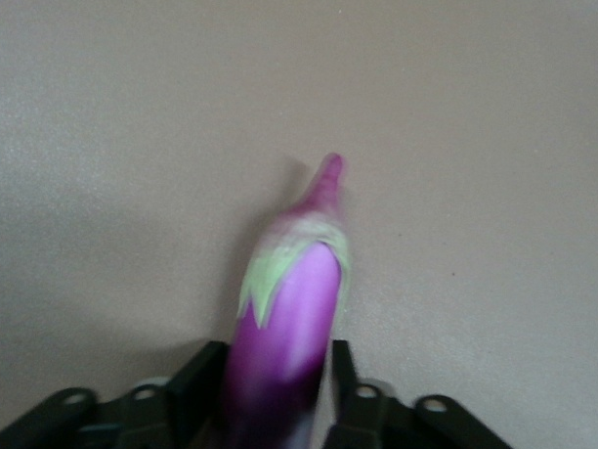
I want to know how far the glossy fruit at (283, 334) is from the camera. Maybe 5.0 in.
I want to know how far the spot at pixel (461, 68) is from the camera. Maybe 8.0 in.
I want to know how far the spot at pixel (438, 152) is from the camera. Maybe 7.6 in.
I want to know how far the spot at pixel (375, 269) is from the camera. Maybe 6.9 in.
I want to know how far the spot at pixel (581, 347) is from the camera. Maybe 7.9 in.
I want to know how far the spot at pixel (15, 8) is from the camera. Maybe 5.9 in.
